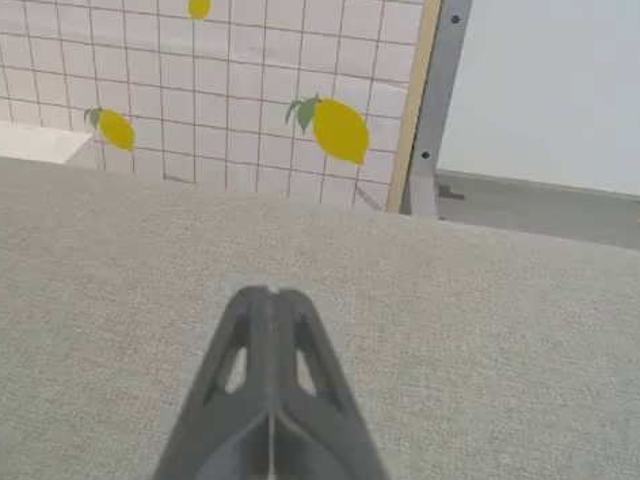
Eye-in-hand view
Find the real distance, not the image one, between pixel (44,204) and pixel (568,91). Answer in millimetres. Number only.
889
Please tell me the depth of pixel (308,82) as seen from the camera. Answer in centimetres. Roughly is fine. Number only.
91
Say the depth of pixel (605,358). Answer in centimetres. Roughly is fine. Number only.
35
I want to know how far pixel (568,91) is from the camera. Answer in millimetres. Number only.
1070
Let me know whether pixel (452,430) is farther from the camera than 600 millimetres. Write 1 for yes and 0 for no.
0
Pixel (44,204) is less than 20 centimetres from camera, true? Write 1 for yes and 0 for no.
0
